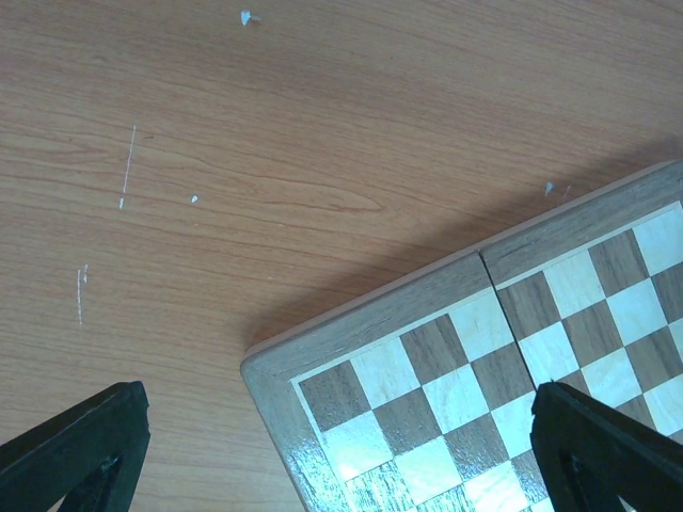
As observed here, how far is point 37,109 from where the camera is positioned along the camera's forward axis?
0.226 metres

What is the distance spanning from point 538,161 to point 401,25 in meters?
0.116

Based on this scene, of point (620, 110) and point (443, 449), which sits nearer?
point (443, 449)

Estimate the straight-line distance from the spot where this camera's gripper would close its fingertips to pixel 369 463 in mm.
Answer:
152

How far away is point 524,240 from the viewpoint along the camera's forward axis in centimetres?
22.8

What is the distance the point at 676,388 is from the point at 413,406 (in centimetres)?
15.7

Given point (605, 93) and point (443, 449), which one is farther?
point (605, 93)

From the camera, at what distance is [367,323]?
22.2cm

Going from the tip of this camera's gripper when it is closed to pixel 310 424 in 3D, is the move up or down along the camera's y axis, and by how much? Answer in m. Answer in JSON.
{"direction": "down", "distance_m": 0.054}

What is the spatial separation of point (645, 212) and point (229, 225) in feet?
0.775

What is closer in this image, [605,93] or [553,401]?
[553,401]

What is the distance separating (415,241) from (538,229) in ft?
0.221

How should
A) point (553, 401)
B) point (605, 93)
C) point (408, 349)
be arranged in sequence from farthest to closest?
point (605, 93) → point (408, 349) → point (553, 401)

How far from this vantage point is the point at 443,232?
250 mm

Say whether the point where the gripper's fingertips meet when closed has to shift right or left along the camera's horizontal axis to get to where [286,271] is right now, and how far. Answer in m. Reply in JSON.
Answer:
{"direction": "left", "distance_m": 0.030}

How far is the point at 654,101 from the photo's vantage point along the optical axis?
259mm

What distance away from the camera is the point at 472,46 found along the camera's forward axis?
0.812 feet

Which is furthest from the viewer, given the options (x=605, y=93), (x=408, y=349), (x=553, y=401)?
(x=605, y=93)

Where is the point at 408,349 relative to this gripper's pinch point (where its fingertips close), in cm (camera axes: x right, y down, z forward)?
(3.7, 1.5, 12.9)

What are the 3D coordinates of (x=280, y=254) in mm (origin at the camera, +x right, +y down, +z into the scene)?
(-33, -2, 242)

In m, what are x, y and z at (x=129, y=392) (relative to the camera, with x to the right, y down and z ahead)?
(-0.044, 0.028, 0.088)

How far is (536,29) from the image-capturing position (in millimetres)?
250

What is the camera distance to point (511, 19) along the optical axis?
0.249 m

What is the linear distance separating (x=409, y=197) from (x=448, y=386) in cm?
10.9

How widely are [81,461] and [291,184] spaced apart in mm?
187

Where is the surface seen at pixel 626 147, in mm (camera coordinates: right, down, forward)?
(181, -69, 259)

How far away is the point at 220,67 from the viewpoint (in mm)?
235
